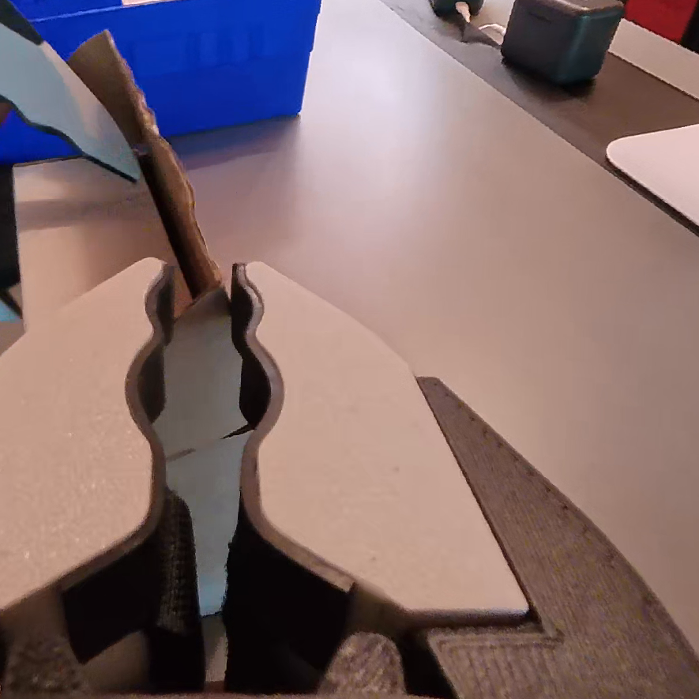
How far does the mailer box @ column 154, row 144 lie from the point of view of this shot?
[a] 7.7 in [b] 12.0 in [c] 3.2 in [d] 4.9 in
a
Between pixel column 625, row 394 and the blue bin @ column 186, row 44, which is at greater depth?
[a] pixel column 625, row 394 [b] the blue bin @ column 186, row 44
b
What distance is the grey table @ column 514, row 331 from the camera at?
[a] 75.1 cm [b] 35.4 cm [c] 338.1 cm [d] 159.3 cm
b
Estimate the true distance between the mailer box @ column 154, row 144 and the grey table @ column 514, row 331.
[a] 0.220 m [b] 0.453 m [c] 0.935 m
a
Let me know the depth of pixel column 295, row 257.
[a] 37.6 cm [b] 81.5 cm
a
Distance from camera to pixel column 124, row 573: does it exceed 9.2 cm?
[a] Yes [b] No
b
